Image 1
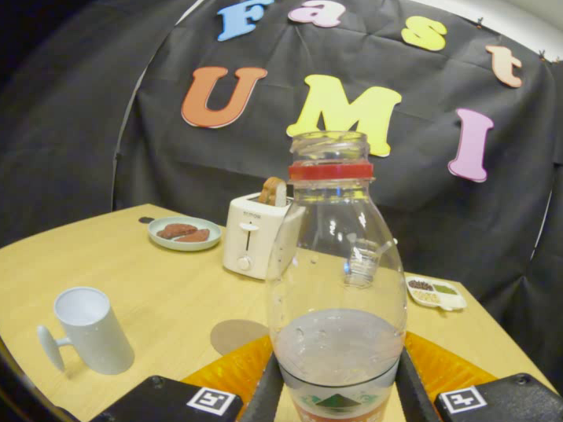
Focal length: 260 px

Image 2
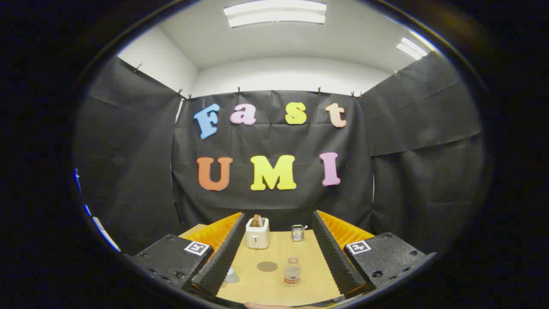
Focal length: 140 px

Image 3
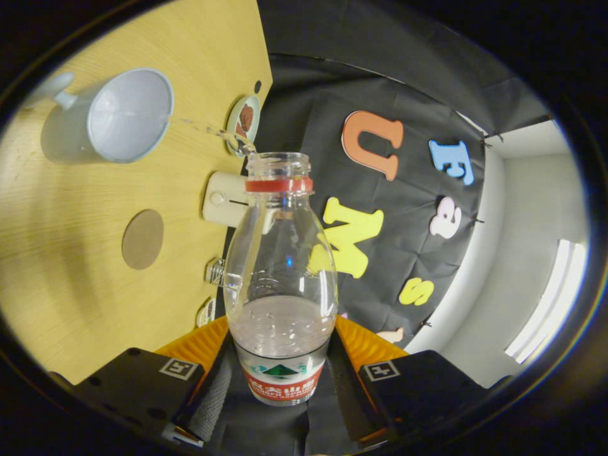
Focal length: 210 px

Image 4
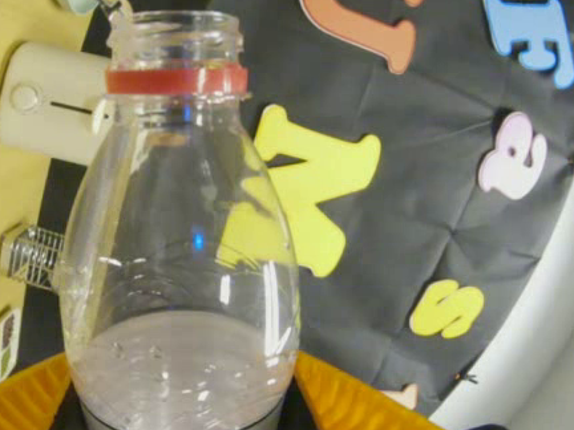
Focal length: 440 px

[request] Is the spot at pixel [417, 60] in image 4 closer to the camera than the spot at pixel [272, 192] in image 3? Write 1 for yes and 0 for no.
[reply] 0
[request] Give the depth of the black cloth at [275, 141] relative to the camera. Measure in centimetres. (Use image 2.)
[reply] 113.9 cm
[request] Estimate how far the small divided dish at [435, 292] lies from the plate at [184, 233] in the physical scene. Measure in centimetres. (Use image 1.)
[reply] 65.9 cm
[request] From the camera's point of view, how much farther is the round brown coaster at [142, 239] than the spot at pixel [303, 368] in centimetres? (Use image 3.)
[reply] 15.3 cm
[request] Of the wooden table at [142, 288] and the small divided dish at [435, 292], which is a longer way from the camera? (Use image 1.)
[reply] The small divided dish
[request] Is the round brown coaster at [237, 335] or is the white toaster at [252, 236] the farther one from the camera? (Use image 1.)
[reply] The white toaster
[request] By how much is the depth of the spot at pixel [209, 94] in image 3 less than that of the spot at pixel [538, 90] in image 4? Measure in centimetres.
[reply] 76.9 cm
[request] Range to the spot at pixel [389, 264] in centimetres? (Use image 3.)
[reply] 97.0 cm
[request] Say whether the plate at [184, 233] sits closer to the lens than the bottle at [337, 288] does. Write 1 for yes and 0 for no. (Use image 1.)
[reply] 0
